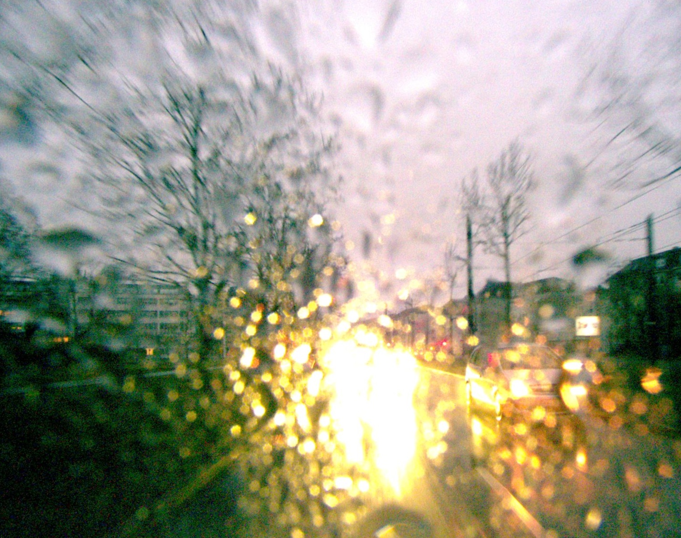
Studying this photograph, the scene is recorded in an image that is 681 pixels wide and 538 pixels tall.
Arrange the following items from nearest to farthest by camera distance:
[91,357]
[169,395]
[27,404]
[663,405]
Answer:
[663,405] → [27,404] → [169,395] → [91,357]

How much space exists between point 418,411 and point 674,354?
4072 cm

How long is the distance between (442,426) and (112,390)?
12.8 metres

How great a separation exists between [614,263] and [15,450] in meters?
30.8

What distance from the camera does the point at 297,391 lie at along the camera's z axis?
15.3 metres

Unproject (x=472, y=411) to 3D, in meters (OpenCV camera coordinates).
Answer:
(3.34, 3.54, 10.29)

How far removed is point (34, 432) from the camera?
25.5 feet

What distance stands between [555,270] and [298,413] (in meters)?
17.6

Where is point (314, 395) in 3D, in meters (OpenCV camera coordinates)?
(-0.87, 4.52, 15.20)

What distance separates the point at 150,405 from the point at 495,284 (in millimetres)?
43851

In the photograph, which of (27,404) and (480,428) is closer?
(480,428)

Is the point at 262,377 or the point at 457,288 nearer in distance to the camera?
the point at 262,377

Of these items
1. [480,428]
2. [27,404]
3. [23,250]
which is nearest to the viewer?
[480,428]

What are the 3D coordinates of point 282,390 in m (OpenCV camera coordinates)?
(-2.07, 4.45, 15.64)

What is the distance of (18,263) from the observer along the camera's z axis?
31540 millimetres

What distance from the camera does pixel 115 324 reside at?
6915cm

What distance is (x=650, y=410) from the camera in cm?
850

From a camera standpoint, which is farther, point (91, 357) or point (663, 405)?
point (91, 357)

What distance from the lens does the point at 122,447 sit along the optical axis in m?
6.55

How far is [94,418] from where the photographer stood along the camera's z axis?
9719 millimetres

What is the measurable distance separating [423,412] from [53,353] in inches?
1368

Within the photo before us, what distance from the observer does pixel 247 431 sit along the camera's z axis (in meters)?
7.92

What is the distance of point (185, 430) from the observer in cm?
795
